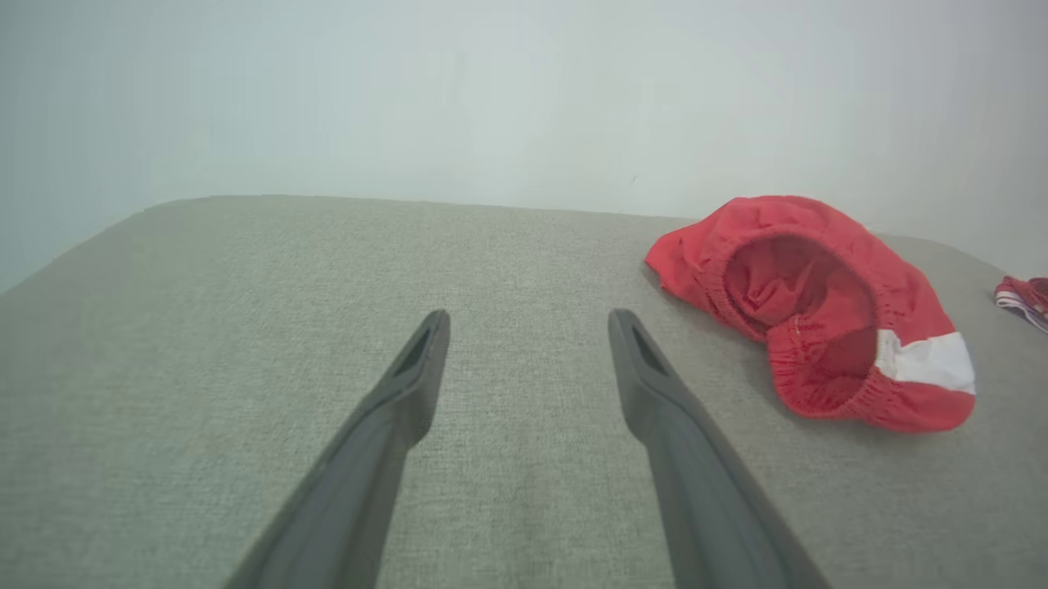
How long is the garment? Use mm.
Maybe 179 mm.
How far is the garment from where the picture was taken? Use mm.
I'd say 219 mm.
